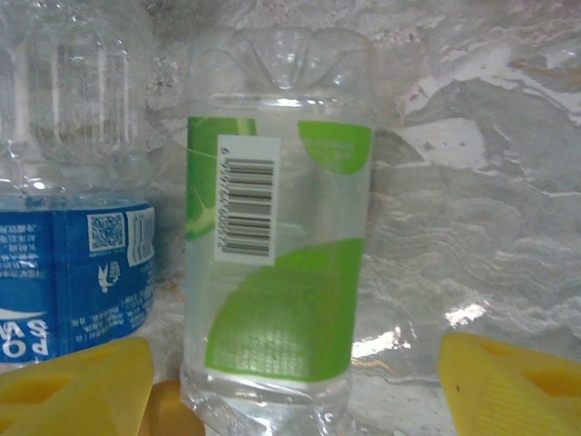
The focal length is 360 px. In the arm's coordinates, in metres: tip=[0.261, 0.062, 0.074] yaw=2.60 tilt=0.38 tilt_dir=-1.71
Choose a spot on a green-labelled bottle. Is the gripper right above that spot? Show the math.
Green-labelled bottle: at (276, 273)
Going straight down, the gripper lands at: (297, 346)
Offset right in the image ≈ -0.005 m
Offset up in the image ≈ 0.020 m
Image right, in the arm's axes = (cos(yaw), sin(yaw)) = (cos(2.60), sin(2.60)) = (-0.857, 0.516)
Image up, in the arm's axes = (-sin(yaw), cos(yaw)) = (-0.516, -0.857)
Move = offset right · image right + offset up · image up = -0.005 · (-0.857, 0.516) + 0.020 · (-0.516, -0.857) = (-0.006, -0.020) m
Target = tip + move = (0.261, 0.062) + (-0.006, -0.020) = (0.255, 0.042) m
Length of the move = √((-0.006)² + (-0.020)²) = 0.021 m
Lined up (within 0.02 m)? 0.021 ≥ 0.02, so no
